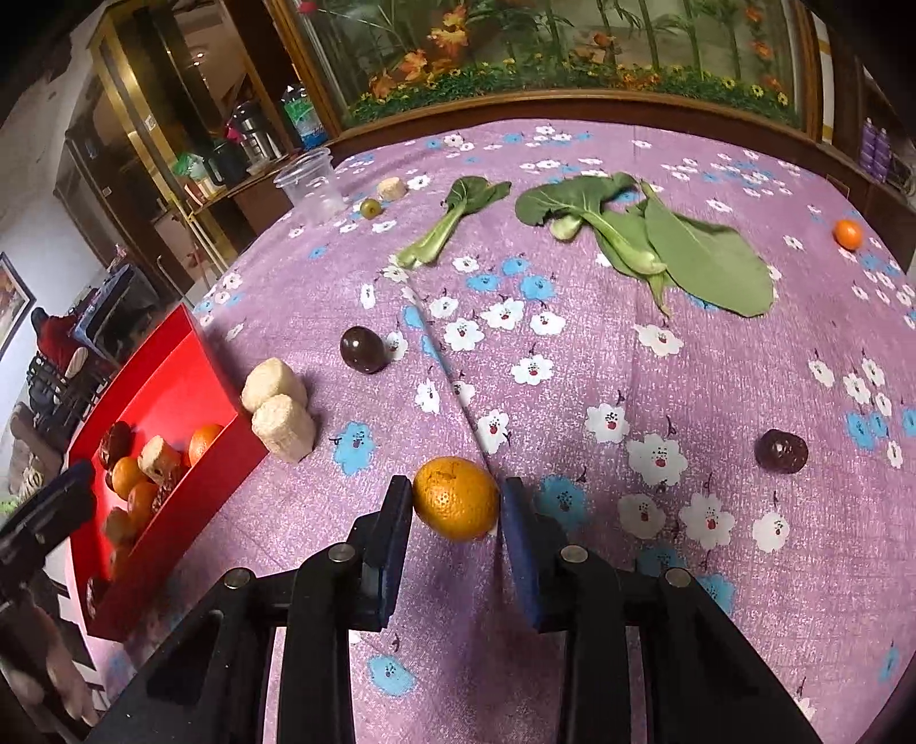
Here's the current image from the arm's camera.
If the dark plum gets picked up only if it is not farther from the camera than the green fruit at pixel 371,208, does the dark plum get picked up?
yes
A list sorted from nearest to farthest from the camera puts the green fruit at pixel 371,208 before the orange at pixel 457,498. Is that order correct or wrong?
wrong
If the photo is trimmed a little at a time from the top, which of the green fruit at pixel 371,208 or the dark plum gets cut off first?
the green fruit
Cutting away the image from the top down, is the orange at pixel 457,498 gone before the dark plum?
no
